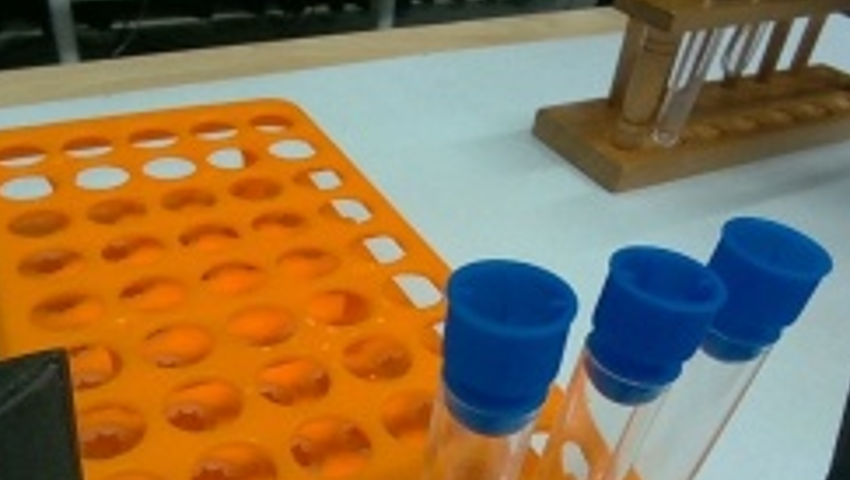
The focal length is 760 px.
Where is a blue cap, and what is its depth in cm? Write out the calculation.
Position in the image: (512, 306)
Edges: (501, 434), (515, 263)
Size in the image = √((515 - 501)² + (434 - 263)²) = 172 px
Actual size ≈ 2.2 cm
Distance = focal length × actual size / size in the image = 760 × 2.2 / 172 = 9.7 cm
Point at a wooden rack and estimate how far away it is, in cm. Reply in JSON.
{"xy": [795, 106], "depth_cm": 43.8}
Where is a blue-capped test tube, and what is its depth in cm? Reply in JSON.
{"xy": [771, 264], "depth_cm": 11.1}
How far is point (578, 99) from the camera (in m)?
0.454
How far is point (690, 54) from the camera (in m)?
0.364
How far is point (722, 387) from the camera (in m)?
0.126
